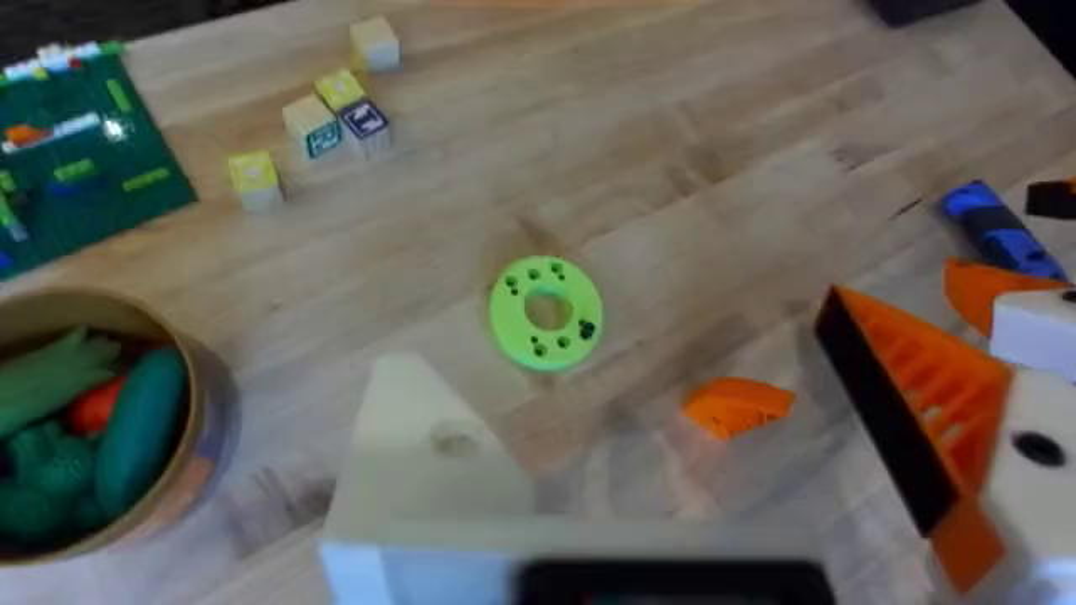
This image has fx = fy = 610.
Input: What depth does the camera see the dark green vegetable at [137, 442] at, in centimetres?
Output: 33 centimetres.
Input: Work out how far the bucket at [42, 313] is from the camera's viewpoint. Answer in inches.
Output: 14 inches.
